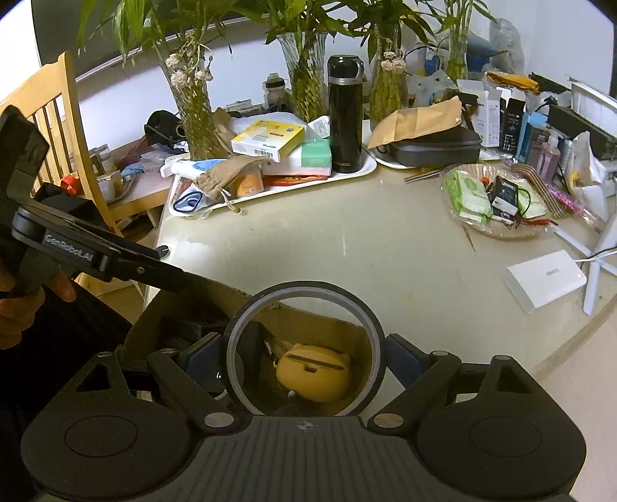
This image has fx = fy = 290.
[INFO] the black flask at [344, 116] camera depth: 48.7cm
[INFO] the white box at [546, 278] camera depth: 31.3cm
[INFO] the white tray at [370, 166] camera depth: 56.2cm
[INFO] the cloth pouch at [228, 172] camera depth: 47.7cm
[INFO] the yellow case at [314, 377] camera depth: 24.7cm
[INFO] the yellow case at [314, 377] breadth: 7.0cm
